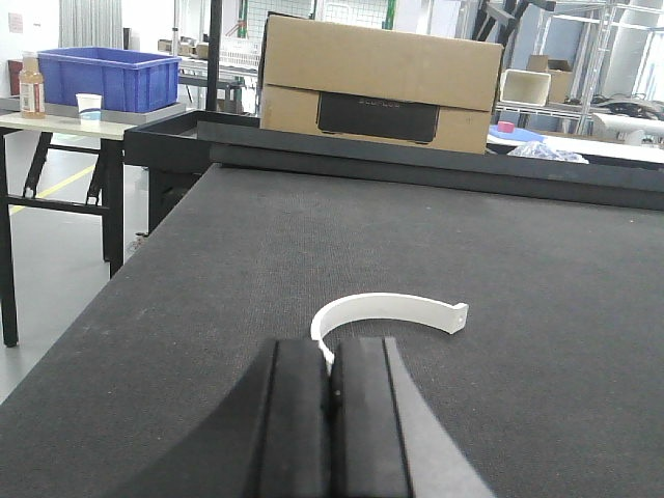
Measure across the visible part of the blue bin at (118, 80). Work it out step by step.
Real span: about 43.6 cm
Edges: (41, 72), (177, 86)
Apparent span = sqrt((177 - 41)^2 + (86 - 72)^2) = 137 px
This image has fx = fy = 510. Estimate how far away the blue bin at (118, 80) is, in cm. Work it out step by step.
Distance from the camera = focal length * real span / apparent span = 510 * 43.6 / 137 = 162.3 cm
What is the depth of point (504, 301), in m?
0.549
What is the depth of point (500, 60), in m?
0.993
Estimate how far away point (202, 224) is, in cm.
68.2
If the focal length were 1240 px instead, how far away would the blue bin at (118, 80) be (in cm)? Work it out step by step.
Distance from the camera = focal length * real span / apparent span = 1240 * 43.6 / 137 = 394.6 cm
